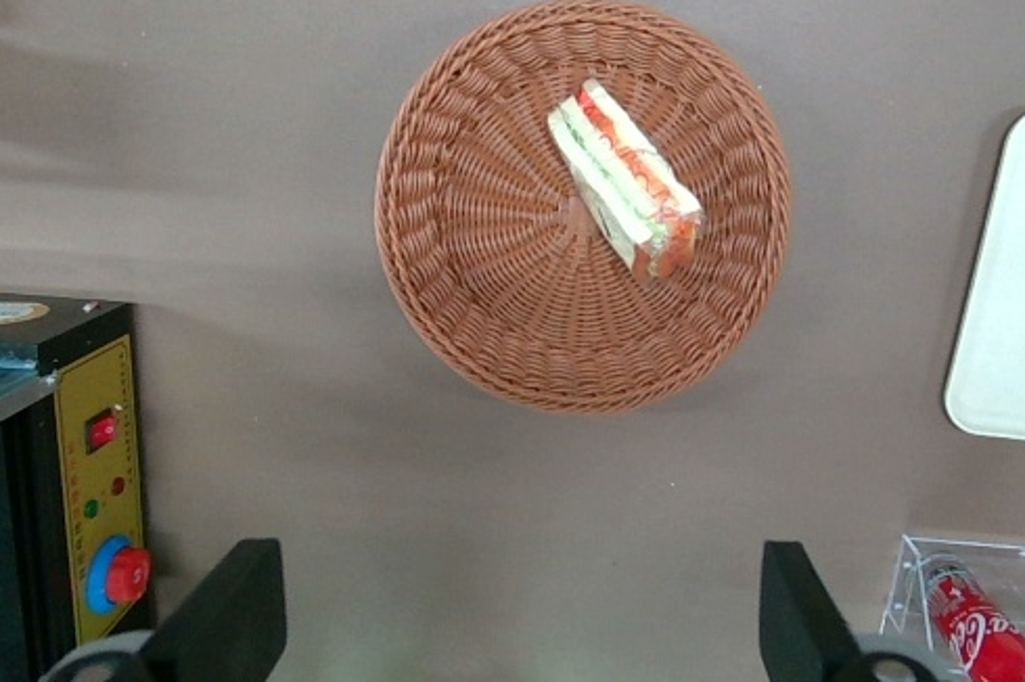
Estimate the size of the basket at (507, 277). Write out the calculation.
Real span ≈ 28.9 cm
Opposite edges: (377, 206), (789, 206)
Span in pixels = 789 - 377 = 412 px
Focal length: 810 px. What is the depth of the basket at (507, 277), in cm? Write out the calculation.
Distance = focal length · real span / span in pixels = 810 · 28.9 / 412 = 56.8 cm
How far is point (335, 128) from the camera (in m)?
0.61
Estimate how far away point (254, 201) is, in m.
0.62
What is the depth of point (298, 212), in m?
0.62
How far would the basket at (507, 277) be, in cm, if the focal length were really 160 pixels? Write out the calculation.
Distance = focal length · real span / span in pixels = 160 · 28.9 / 412 = 11.2 cm
